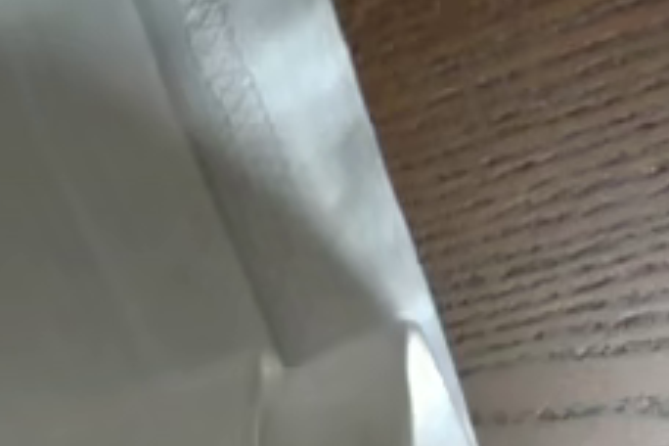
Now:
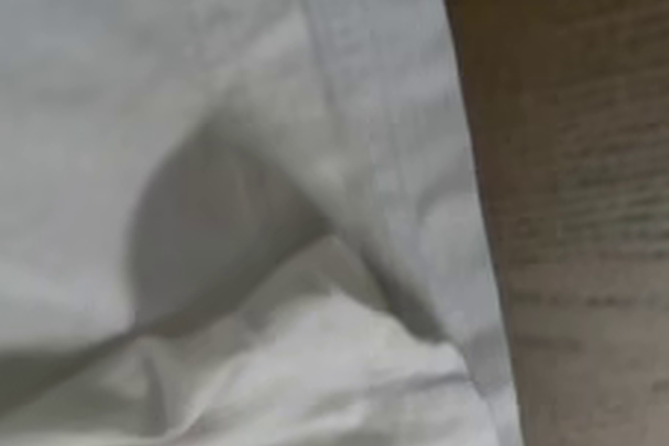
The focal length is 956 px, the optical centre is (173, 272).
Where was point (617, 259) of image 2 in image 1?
[570, 360]
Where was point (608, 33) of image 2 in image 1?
[513, 80]
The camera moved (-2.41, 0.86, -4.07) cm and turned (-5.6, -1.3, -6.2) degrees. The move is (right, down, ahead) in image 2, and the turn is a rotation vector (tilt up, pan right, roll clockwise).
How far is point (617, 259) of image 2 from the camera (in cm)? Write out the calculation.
Same point in image 1: (570, 360)
Lens distortion: small
With the camera's turn undone = (570, 360) rotated by (5.6, 1.3, 6.2) degrees = (586, 311)
Shift in y = 311 - 259 = 52 px
Pixels from centre = 311 - 272 = 39 px
Depth = (focal length * move down - pixels from centre * move ahead) / shift = (956 * 0.86 - 39 * (-4.07)) / 52 = (822.16 - (-158.73)) / 52 = 980.89 / 52 = 18.9 cm
